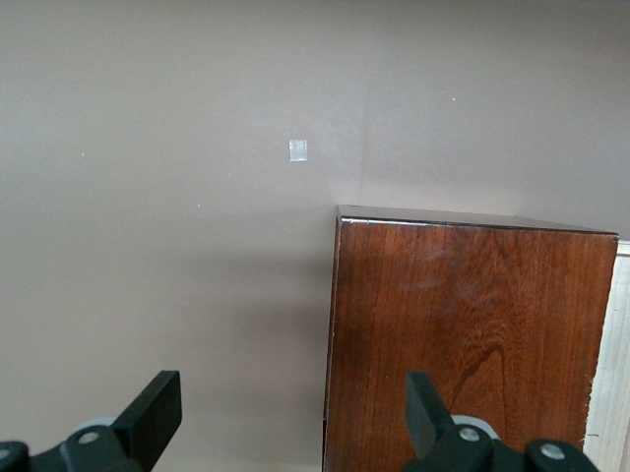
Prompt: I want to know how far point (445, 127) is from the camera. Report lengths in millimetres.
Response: 537 millimeters

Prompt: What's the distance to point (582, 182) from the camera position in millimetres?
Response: 544 millimeters

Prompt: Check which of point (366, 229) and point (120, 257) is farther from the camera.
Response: point (120, 257)

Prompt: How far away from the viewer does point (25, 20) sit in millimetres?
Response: 527 millimeters

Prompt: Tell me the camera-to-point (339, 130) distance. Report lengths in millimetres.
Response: 540 millimeters

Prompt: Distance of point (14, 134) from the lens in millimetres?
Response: 549 millimeters

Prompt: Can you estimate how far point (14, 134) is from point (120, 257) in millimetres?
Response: 231 millimeters

